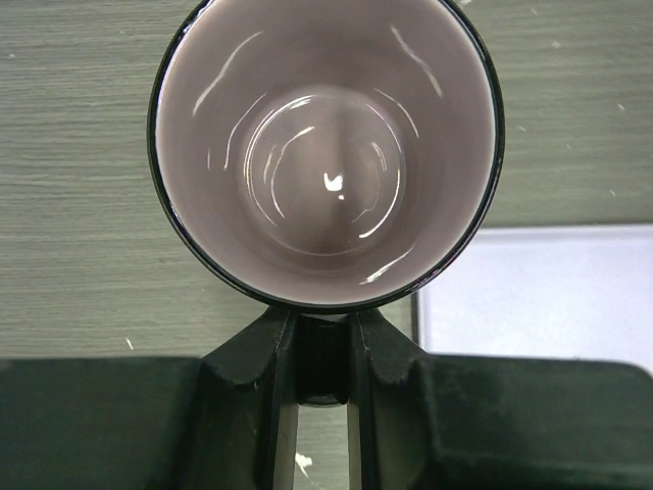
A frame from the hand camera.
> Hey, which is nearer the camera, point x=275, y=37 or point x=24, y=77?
Point x=275, y=37 is nearer the lens.
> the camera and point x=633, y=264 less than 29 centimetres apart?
Yep
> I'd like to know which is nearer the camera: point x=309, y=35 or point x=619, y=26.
Going with point x=309, y=35.
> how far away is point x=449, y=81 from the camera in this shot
Roughly 11.1 centimetres from the viewpoint.
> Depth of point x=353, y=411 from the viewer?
Roughly 9.3 centimetres.
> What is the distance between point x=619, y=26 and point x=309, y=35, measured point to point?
About 23.1 centimetres apart.
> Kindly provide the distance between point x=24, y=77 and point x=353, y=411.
Somewhere around 28.4 centimetres.
